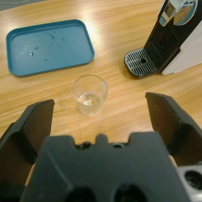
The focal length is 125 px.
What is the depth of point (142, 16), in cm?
44.1
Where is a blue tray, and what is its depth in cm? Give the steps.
Pixel: (51, 46)
Opposite edges: (6, 55), (90, 39)
Size in the image = √((90 - 6)² + (55 - 39)²) = 86 px
Actual size ≈ 24.3 cm
Distance = focal length · actual size / size in the image = 125 · 24.3 / 86 = 35.3 cm
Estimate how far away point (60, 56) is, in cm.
36.5
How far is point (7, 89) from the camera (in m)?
0.325
